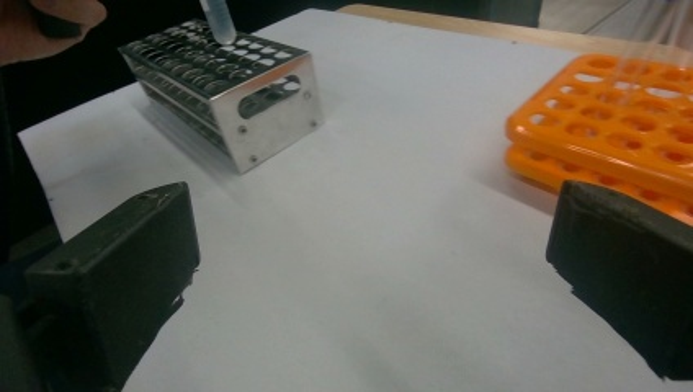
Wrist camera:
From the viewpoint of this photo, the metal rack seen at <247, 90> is 0.286 meters away.
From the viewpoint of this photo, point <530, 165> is 0.239 meters away.
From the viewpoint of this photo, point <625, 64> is 0.223 meters away.
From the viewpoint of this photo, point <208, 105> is 0.275 meters away.
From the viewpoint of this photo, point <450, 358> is 0.177 meters away.
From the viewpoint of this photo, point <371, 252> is 0.233 meters away.
